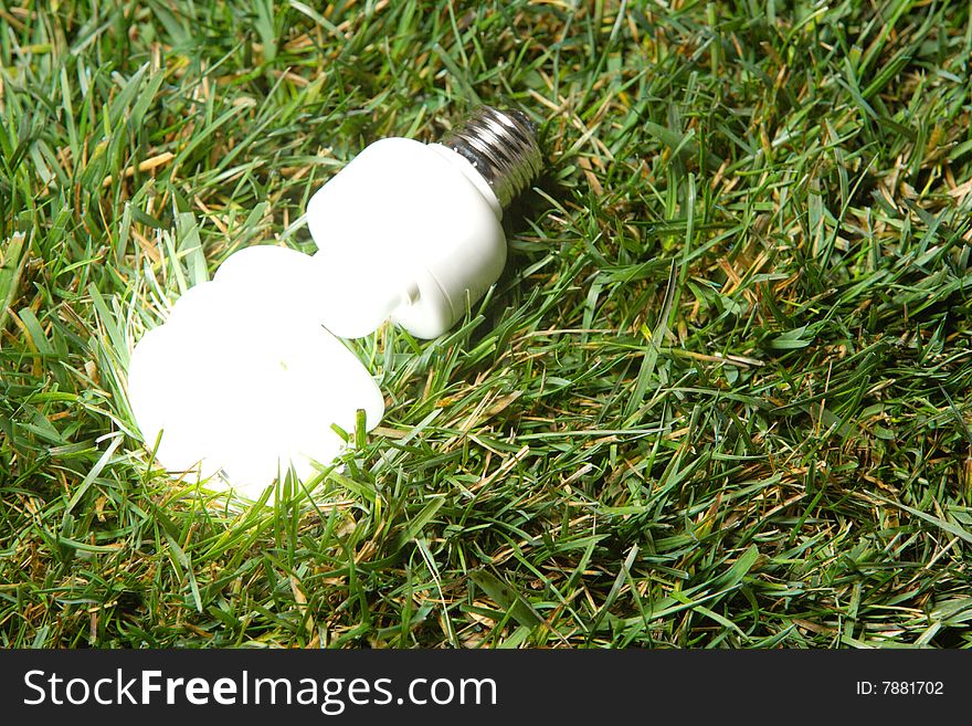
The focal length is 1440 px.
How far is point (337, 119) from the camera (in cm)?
43.3
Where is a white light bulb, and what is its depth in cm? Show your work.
Pixel: (354, 283)
Edges: (158, 459), (529, 124)
Apparent span = sqrt((529 - 158)**2 + (459 - 124)**2) = 500 px
Real span ~ 12.7 cm
Distance = focal length * real span / apparent span = 1440 * 12.7 / 500 = 36.6 cm
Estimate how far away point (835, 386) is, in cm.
40.7
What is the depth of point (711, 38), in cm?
43.3
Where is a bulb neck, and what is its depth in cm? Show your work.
Pixel: (498, 149)
Edges: (468, 116), (529, 185)
Apparent span = sqrt((529 - 468)**2 + (185 - 116)**2) = 92 px
Real span ~ 2.5 cm
Distance = focal length * real span / apparent span = 1440 * 2.5 / 92 = 39.1 cm
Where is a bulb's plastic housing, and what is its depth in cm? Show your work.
Pixel: (404, 240)
Edges: (334, 330), (466, 160)
Apparent span = sqrt((466 - 334)**2 + (330 - 160)**2) = 215 px
Real span ~ 5.6 cm
Distance = focal length * real span / apparent span = 1440 * 5.6 / 215 = 37.5 cm
